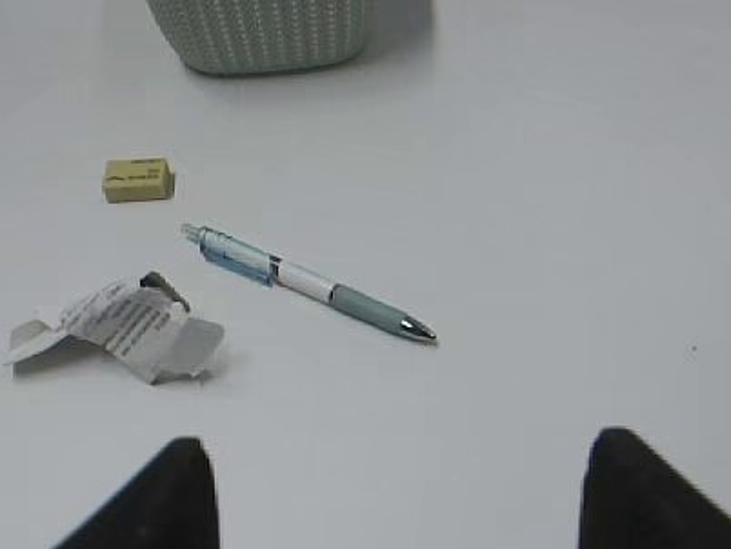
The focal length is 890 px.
TCP to the blue pen at (308, 282) along tool axis (inches)	12.0
fingertip-to-waste paper at (119, 324) distance (inches)	11.8
the blue pen at (308, 282) L-R distance from jaws (inches; positive means right)	-1.6
